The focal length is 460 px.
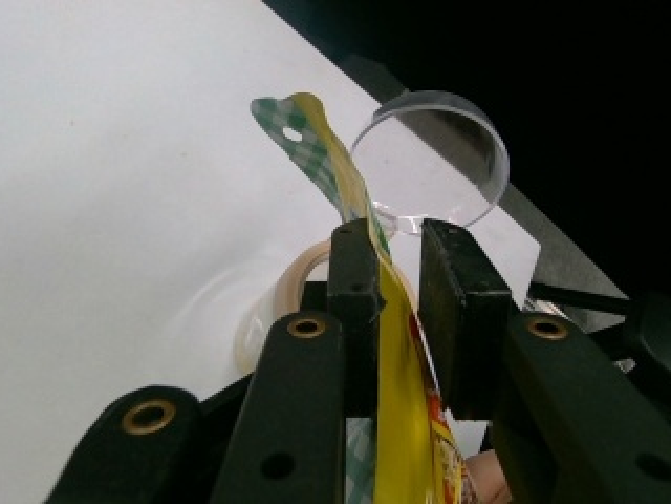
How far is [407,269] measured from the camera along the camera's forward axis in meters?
0.388

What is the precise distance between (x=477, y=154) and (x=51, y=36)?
1.027 feet

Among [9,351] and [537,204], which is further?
[537,204]

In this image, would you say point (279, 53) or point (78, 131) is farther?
point (279, 53)

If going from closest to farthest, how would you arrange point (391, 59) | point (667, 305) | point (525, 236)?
1. point (667, 305)
2. point (525, 236)
3. point (391, 59)

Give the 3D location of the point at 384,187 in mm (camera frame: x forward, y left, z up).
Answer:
(241, -26, 34)

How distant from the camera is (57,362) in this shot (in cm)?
25.1

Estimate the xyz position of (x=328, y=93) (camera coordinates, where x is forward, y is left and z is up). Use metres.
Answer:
(0.435, 0.007, 0.151)

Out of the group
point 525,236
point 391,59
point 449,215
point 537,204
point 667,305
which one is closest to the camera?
point 449,215

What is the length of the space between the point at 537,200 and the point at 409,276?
45.18 inches

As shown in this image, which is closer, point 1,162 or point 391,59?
point 1,162

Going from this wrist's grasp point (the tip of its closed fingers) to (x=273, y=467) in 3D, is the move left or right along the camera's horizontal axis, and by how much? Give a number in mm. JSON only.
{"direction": "left", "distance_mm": 21}

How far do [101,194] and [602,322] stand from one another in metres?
1.679

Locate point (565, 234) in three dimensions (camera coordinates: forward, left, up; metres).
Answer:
(1.496, -0.771, 0.060)

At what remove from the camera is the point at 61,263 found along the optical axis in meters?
0.272

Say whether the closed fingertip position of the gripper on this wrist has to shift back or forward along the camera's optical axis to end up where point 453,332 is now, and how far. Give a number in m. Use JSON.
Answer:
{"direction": "back", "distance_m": 0.033}

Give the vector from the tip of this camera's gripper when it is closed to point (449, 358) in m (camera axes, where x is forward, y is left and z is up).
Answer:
(-0.031, -0.007, -0.012)

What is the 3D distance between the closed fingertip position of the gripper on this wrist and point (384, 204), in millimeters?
139

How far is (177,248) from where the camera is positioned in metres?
0.308

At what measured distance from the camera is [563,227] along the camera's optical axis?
1401 millimetres

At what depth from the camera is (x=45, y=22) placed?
13.14 inches

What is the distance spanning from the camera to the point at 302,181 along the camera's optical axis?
0.378 m

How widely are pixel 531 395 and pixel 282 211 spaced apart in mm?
306

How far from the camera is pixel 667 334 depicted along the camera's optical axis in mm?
381

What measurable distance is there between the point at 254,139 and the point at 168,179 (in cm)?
8.2

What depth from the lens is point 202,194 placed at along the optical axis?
332 millimetres

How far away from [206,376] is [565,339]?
0.249 meters
